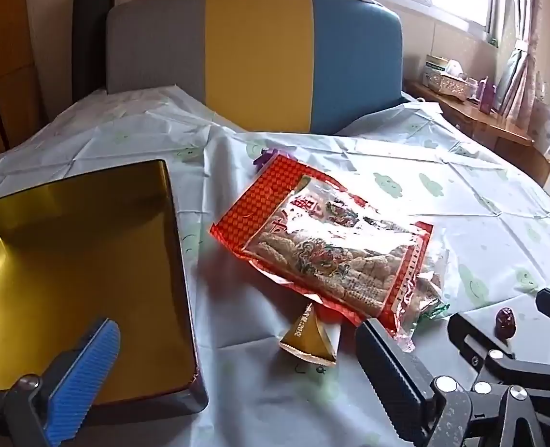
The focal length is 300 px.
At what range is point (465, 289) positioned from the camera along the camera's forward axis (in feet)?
0.931

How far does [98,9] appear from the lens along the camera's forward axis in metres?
0.782

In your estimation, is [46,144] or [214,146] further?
[46,144]

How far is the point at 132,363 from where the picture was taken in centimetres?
19.0

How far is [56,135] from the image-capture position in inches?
21.25

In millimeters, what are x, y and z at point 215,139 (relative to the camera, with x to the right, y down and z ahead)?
(-92, -134, 452)

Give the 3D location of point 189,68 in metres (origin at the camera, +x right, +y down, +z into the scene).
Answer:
(-0.277, -0.536, 0.891)

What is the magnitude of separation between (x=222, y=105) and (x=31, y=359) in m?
0.958

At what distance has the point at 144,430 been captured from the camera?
0.151m

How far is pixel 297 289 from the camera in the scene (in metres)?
0.238

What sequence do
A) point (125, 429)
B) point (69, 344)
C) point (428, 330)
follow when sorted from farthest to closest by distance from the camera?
point (428, 330)
point (69, 344)
point (125, 429)

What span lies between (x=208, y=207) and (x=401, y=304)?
235 millimetres

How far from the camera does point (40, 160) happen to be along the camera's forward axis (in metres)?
0.431

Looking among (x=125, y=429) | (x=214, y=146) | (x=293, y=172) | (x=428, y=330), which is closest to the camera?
(x=125, y=429)

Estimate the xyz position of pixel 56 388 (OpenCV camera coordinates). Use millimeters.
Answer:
(-58, 46, 55)

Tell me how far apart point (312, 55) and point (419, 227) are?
0.865 m

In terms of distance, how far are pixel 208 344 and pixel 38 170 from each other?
46.0cm

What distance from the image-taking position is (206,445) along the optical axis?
15.4 centimetres

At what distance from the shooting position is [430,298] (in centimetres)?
24.8

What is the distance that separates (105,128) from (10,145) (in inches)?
32.42

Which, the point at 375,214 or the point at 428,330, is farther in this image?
the point at 375,214

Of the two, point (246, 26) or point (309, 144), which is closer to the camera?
point (309, 144)

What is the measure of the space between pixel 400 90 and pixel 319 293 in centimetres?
107.1
